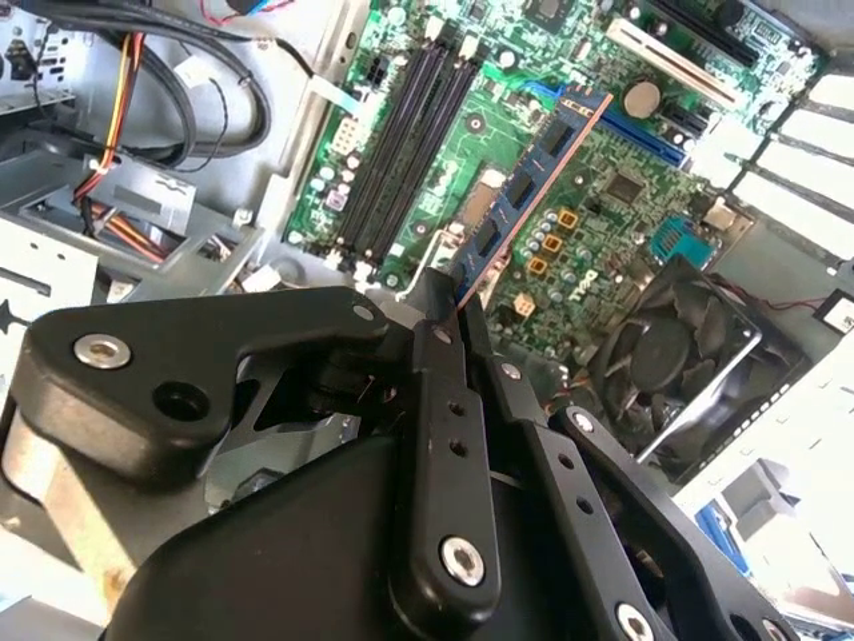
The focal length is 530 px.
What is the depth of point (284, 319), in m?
0.10
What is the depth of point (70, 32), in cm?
30.5
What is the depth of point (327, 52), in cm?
31.2
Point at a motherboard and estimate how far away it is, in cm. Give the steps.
Location: (458, 86)
Edges: (353, 63), (731, 213)
Span in pixels = √((731 − 353)² + (213 − 63)²) = 407 px
Real span ≈ 24.5 cm
Distance = focal length × real span ÷ span in pixels = 530 × 24.5 ÷ 407 = 31.9 cm
